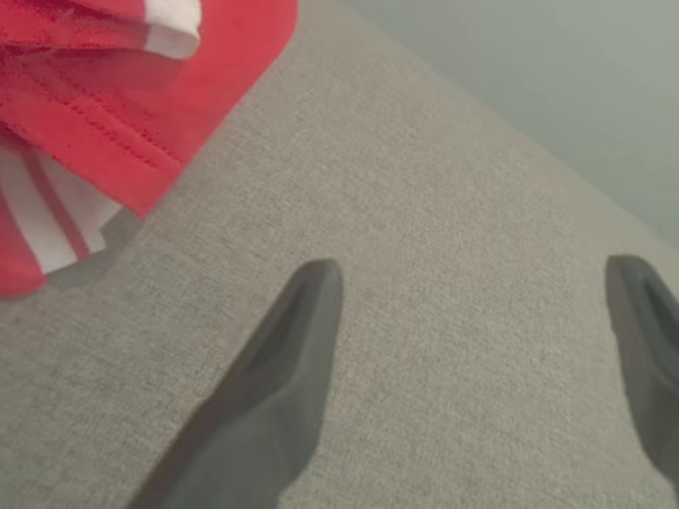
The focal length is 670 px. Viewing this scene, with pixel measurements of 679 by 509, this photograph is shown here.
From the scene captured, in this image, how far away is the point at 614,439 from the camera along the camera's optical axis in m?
0.277

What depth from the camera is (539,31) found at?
0.689m

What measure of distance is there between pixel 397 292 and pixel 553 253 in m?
0.129

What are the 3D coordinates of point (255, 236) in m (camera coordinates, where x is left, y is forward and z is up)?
(0.028, 0.246, 0.006)

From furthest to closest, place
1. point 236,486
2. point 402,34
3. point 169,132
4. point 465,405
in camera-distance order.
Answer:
point 402,34
point 465,405
point 169,132
point 236,486

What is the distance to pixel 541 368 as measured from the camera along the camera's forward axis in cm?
28.1

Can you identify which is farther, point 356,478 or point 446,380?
point 446,380

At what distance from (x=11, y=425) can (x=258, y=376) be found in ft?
0.376

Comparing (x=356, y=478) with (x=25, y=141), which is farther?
(x=356, y=478)

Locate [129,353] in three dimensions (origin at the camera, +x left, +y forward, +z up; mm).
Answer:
(56, 198, -27)

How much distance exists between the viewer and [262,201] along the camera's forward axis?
25.9 cm

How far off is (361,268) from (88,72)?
128 millimetres

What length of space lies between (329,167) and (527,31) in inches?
19.46

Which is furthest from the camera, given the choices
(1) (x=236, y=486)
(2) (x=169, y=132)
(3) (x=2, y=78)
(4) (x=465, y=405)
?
(4) (x=465, y=405)

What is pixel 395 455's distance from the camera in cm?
21.9

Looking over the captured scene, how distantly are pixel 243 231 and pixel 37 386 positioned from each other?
85 millimetres

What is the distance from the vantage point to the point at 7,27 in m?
0.138

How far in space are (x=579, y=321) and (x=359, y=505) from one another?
16.8cm

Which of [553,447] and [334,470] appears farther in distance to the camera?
[553,447]

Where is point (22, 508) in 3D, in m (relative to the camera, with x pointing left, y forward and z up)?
(0.070, 0.167, -0.057)

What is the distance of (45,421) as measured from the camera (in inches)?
7.04

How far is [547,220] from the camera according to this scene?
14.74 inches

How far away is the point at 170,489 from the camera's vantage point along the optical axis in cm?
7.4
